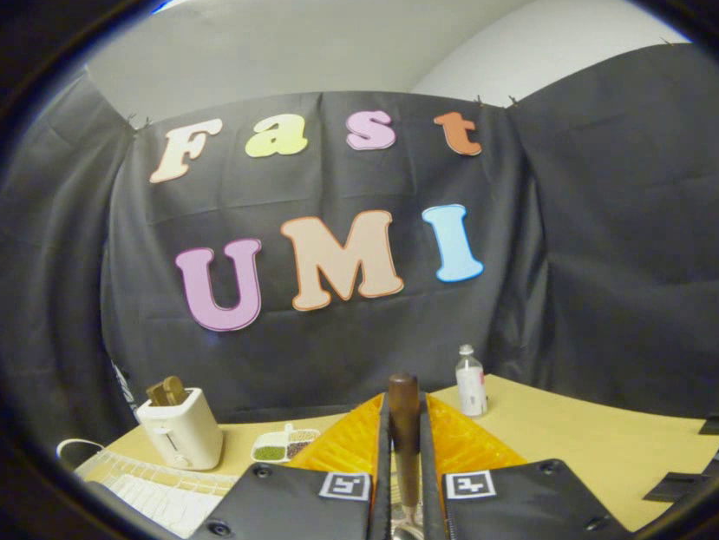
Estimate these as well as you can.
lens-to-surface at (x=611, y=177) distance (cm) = 68
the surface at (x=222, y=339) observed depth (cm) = 86
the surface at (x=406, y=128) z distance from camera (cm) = 113
